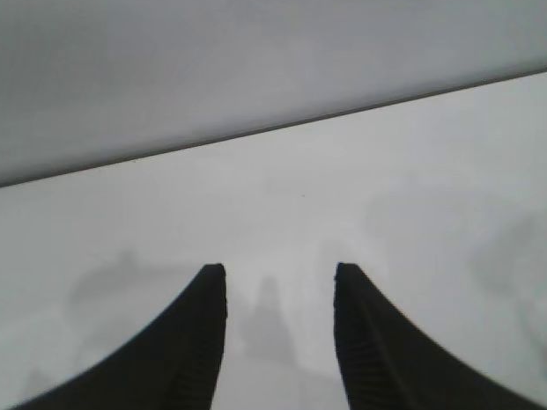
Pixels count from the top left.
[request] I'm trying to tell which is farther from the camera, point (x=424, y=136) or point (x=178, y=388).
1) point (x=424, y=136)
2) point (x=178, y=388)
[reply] 1) point (x=424, y=136)
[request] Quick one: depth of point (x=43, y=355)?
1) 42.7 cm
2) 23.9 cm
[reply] 2) 23.9 cm
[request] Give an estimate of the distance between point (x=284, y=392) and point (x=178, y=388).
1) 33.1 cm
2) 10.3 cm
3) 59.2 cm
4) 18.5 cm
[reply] 4) 18.5 cm
